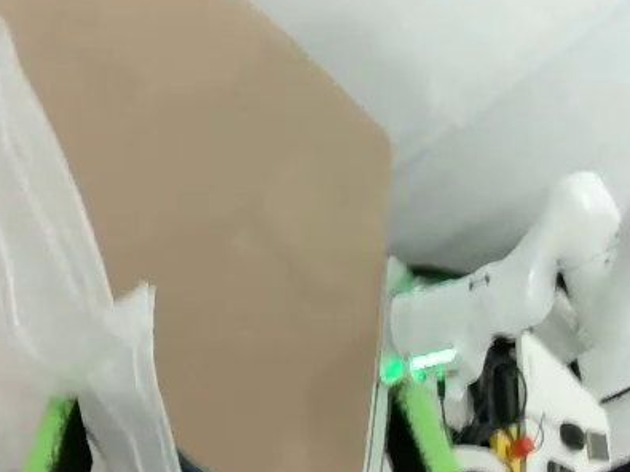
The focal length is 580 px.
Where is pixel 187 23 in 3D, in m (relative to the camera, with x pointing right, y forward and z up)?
(-0.145, 0.635, 0.250)

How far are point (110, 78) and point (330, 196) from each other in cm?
30.2

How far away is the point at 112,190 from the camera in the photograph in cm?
46.2

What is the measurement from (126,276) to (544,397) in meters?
1.028

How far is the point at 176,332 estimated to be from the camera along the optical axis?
0.452 m

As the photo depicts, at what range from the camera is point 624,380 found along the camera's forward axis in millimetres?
2149

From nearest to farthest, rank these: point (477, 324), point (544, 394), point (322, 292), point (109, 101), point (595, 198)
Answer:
point (109, 101) → point (322, 292) → point (595, 198) → point (477, 324) → point (544, 394)

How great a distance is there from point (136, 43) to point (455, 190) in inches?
42.13

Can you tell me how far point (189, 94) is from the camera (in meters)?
0.584

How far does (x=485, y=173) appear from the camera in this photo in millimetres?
1402

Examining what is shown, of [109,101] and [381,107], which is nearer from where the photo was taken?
[109,101]

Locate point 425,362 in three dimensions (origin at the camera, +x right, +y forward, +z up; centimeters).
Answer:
(18.0, 91.2, -20.3)

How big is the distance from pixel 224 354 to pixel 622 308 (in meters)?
0.515

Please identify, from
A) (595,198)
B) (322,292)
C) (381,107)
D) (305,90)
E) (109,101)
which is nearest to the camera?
(109,101)

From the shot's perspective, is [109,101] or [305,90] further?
[305,90]

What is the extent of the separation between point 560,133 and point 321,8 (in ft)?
1.983

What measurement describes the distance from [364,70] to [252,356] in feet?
2.897

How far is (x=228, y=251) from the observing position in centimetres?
53.5

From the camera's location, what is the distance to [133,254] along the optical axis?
451mm

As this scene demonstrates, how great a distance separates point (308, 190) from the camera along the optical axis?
67.0 cm

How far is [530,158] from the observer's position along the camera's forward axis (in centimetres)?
133.2

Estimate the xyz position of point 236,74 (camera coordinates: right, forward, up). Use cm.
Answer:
(-9.0, 66.3, 19.2)

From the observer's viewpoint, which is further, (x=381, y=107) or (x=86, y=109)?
(x=381, y=107)
